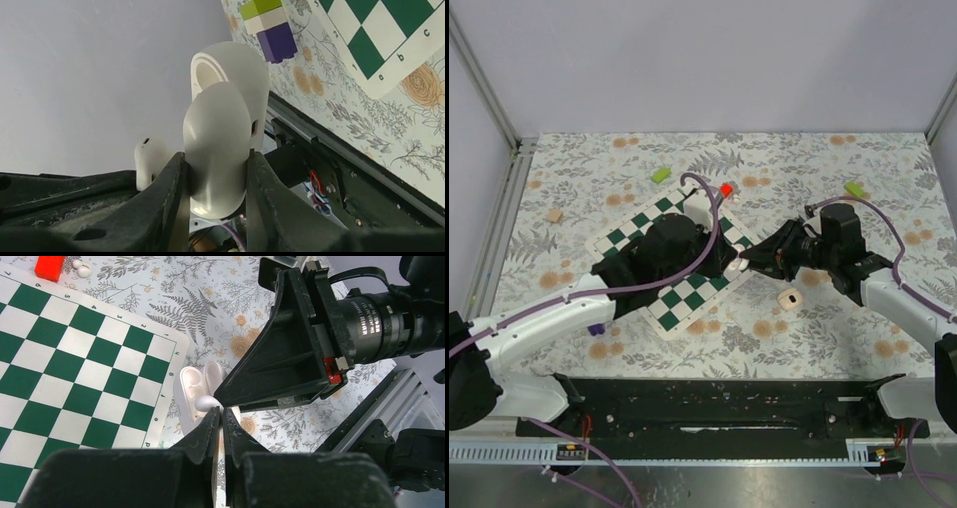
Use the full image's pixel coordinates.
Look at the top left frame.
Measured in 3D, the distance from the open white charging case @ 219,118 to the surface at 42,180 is 10.7 cm.
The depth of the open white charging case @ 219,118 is 12.0 cm.
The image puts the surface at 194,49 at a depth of 80.4 cm.
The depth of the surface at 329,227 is 7.6 cm.
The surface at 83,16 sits 71.6 cm from the camera.
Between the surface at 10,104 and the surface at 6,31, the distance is 14.1 cm.
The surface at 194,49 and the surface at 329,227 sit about 75.5 cm from each other.
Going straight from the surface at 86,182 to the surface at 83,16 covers 62.6 cm.
